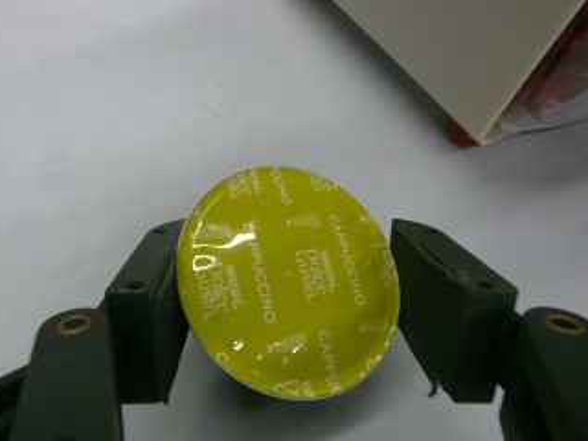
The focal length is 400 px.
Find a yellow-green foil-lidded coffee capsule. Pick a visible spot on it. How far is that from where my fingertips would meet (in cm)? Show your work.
Where the fingertips would meet: pixel (293, 247), depth ≈ 11.4 cm
Yellow-green foil-lidded coffee capsule: pixel (289, 285), depth ≈ 8.3 cm
Ahead = object depth − fingertip depth = 8.3 − 11.4 = -3.1 cm
Right of the fingertips ≈ -0.3 cm
Down from the fingertips ≈ 0.6 cm
Distance = √(ahead² + right² + down²) = √((-3.1)² + (-0.3)² + 0.6²) = 3.2 cm
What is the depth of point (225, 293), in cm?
8.2
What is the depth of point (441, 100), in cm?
13.8
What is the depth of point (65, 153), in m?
0.152
